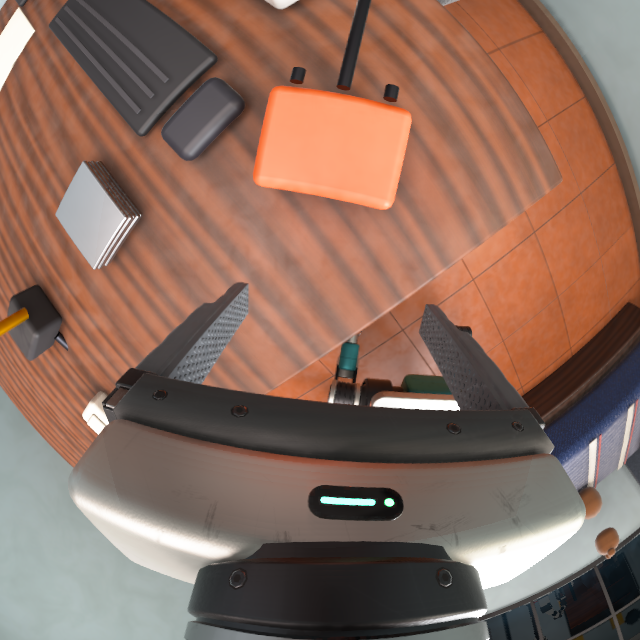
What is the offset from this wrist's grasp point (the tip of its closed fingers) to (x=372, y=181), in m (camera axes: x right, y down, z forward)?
(0.033, -0.110, 0.018)

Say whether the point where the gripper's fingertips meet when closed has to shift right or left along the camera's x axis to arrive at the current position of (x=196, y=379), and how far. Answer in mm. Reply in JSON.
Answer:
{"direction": "left", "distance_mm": 68}

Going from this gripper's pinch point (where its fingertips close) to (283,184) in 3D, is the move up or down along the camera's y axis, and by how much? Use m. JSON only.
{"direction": "up", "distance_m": 0.109}

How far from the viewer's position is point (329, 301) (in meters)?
0.358

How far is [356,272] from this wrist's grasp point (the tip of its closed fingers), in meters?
0.145

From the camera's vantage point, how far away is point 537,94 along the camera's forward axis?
28.71 inches

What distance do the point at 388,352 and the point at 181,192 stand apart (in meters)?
1.107

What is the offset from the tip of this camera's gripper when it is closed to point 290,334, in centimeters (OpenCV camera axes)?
(-5.1, 2.8, 17.1)

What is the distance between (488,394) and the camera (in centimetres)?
10.7

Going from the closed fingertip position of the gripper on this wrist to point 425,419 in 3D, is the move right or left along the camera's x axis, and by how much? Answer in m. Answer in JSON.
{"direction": "right", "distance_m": 0.018}

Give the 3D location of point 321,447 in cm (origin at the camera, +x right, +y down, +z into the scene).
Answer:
(0.0, 3.0, 6.3)

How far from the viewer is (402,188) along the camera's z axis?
29.8cm

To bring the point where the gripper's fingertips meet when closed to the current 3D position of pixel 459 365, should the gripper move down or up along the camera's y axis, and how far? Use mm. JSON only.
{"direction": "down", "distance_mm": 33}

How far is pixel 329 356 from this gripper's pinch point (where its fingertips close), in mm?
1086

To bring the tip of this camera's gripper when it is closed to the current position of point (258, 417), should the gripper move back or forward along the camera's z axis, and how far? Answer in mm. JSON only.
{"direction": "back", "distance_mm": 138}

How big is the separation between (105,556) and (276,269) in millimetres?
2668

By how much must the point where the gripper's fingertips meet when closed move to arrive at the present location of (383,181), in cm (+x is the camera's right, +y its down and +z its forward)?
(4.2, -11.0, 1.8)

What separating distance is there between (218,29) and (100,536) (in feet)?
9.402

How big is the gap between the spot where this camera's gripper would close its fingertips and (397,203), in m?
0.176

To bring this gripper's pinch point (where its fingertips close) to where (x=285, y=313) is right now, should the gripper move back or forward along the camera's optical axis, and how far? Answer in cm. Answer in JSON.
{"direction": "forward", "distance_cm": 15.9}
